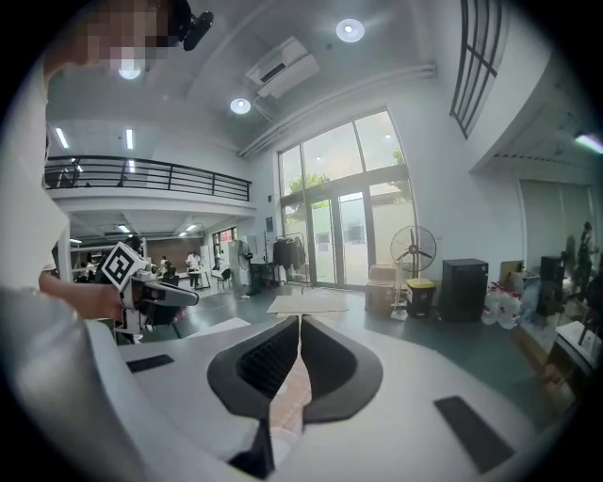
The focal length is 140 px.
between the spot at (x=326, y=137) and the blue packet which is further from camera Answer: no blue packet in view
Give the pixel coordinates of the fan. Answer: (x=413, y=253)
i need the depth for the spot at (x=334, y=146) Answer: roughly 3.24m
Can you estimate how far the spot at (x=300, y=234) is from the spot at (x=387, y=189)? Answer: roughly 2.40m
